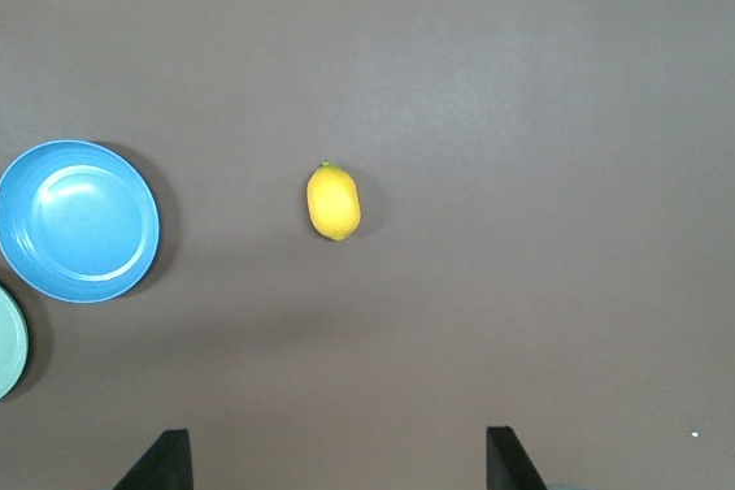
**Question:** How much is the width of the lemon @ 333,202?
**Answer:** 6.0cm.

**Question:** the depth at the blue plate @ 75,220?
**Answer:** 61.7cm.

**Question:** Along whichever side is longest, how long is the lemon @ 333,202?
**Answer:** 9.0cm.

